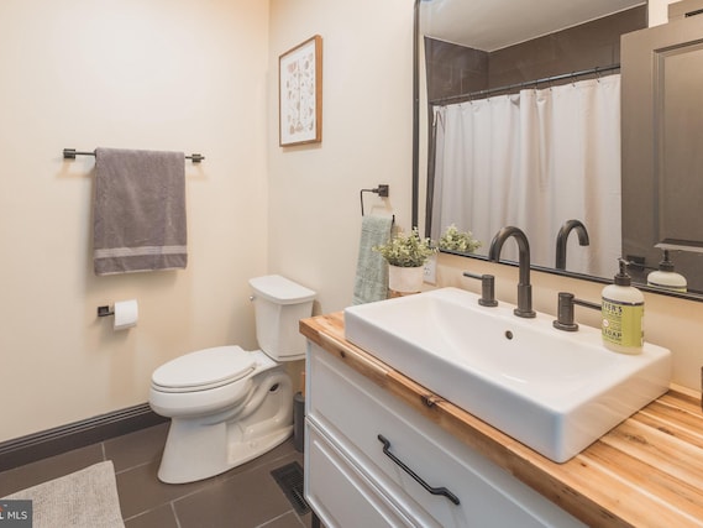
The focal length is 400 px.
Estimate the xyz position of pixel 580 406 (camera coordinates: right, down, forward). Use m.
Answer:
(0.34, 0.21, 0.60)

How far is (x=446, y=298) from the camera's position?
1.19m

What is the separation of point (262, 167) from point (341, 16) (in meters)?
0.95

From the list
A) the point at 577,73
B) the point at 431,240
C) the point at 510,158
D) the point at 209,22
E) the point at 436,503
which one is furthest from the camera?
the point at 209,22

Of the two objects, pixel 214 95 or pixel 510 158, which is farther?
pixel 214 95

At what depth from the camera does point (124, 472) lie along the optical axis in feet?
5.85

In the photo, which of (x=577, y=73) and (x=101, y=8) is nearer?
(x=577, y=73)

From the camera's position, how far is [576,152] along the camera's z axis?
39.4 inches

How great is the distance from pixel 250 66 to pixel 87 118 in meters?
0.90

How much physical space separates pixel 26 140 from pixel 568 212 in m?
2.13

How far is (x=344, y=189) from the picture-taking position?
5.84 feet

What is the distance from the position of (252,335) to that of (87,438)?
96cm

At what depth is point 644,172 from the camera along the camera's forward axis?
2.89ft

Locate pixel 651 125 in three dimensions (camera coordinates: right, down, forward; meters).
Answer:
(0.64, -0.29, 0.86)

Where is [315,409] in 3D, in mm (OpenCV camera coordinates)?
(-106, 429, 1174)

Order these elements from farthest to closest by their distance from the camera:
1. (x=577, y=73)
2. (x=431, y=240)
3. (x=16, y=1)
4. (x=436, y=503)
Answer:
(x=16, y=1)
(x=431, y=240)
(x=577, y=73)
(x=436, y=503)

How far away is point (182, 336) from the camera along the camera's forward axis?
7.23 feet

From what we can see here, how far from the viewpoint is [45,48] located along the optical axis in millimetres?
1722

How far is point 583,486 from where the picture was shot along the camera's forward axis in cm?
54

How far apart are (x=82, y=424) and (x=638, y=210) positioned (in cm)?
241

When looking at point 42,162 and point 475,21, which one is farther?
point 42,162

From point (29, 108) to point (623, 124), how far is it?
7.21 ft

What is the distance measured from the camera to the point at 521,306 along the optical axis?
3.40 ft
